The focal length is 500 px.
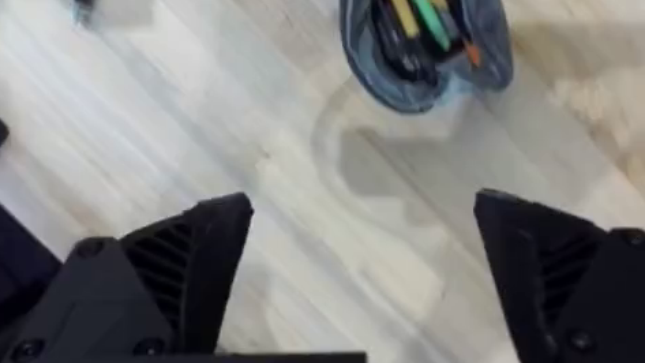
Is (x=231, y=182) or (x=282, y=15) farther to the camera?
(x=231, y=182)

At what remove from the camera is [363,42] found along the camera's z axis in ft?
1.059

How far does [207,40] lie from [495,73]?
0.773ft

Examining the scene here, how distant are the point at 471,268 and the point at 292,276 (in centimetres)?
16.3

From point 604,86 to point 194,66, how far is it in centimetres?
33.2

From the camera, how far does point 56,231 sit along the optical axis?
511 mm

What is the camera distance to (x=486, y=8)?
32.0 cm

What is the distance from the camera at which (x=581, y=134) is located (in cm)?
37.9

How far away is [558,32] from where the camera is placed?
362 mm

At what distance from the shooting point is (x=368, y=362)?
48.0 cm

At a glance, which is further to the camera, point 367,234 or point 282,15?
point 367,234

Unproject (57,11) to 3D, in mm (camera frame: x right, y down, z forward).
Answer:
(-227, -147, 444)

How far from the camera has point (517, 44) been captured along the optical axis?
1.217 feet

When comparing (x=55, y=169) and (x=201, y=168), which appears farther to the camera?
(x=55, y=169)

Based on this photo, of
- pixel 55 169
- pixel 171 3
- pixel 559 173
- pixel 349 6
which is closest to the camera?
pixel 349 6

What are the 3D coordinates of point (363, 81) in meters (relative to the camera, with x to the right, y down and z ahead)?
(0.027, -0.065, 0.319)

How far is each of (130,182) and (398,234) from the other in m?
0.253

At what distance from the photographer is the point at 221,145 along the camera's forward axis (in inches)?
17.62

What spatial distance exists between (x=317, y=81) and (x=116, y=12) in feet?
0.593

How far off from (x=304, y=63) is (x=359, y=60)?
0.105m

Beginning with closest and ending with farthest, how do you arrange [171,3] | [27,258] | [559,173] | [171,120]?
[559,173]
[171,3]
[171,120]
[27,258]

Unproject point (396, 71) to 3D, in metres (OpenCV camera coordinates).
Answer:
(0.056, -0.083, 0.370)

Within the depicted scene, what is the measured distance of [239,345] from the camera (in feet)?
1.665
